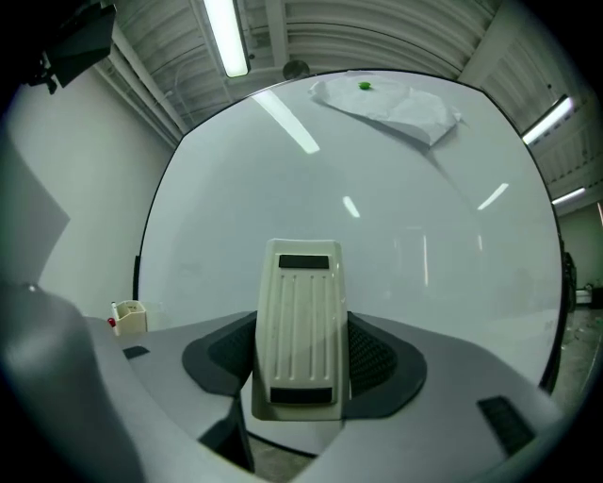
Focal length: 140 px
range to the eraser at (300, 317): 77 millimetres
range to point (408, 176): 150 millimetres
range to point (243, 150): 258 millimetres
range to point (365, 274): 144 millimetres
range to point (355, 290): 143 millimetres
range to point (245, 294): 182 millimetres
